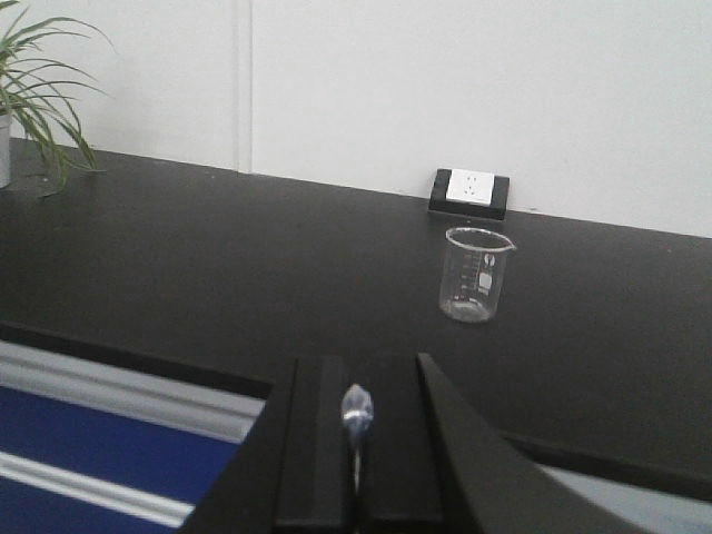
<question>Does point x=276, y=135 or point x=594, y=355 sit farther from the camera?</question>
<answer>Point x=276, y=135</answer>
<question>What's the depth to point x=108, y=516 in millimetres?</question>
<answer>Roughly 655 millimeters</answer>
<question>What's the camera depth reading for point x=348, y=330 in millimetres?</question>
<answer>Roughly 618 millimeters</answer>
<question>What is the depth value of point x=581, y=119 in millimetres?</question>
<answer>Roughly 1048 millimeters</answer>
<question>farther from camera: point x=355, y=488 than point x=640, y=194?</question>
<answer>No</answer>
